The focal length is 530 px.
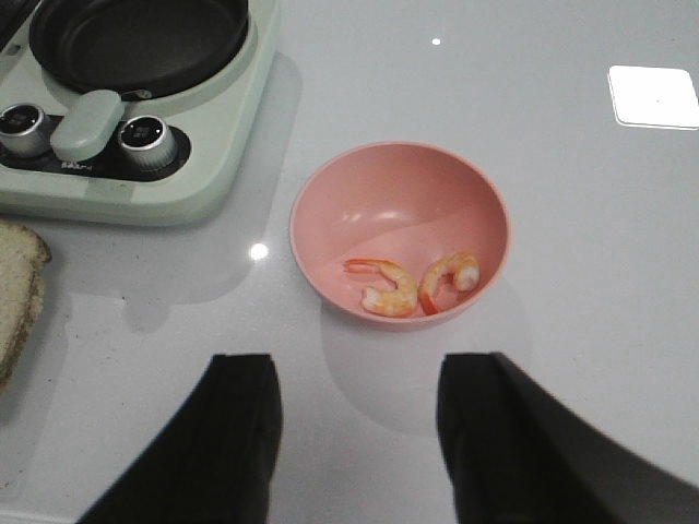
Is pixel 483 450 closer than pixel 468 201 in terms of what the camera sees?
Yes

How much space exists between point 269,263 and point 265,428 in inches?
11.27

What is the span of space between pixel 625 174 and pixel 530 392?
1.226 feet

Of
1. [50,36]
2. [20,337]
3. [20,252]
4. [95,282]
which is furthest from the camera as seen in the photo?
[50,36]

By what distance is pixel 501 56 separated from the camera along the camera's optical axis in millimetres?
490

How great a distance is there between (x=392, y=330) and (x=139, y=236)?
206mm

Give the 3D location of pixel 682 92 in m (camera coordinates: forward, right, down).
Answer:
(0.457, 0.278, -0.134)

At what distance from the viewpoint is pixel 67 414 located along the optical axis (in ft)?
1.07

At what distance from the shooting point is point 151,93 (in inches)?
14.95

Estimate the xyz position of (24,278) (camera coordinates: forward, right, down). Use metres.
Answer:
(0.337, -0.206, 0.018)

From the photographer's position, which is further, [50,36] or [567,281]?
[50,36]

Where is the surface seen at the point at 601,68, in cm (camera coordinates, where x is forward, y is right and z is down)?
(47.6, 21.8, -16.1)

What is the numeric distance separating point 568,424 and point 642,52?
0.51 meters

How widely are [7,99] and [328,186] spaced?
0.806 ft

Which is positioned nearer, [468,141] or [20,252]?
[20,252]

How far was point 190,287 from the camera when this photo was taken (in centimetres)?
37.0

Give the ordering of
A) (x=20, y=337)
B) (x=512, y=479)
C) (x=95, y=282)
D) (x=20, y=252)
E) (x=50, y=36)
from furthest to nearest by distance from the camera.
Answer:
1. (x=50, y=36)
2. (x=95, y=282)
3. (x=20, y=252)
4. (x=20, y=337)
5. (x=512, y=479)

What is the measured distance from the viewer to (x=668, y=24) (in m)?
0.51

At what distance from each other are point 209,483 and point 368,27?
20.03 inches

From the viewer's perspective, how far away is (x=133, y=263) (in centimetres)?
38.2

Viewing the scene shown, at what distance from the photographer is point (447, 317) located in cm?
29.7

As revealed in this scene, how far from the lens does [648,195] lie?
1.310ft

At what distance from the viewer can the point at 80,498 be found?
30.0 cm
